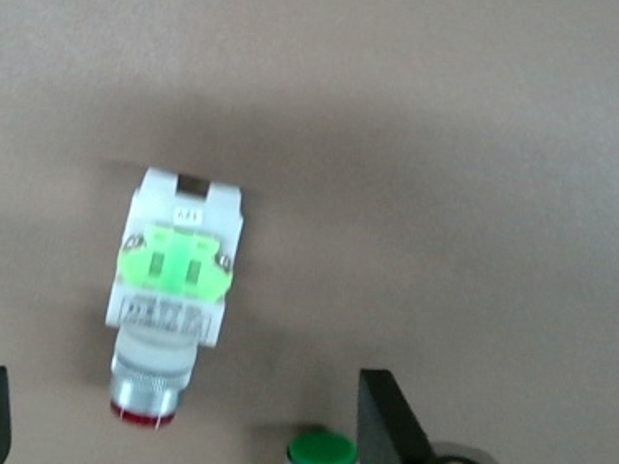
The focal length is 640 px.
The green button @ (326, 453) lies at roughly 9.0 inches from the camera.
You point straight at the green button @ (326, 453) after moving 1.9 inches right and 1.8 inches down.
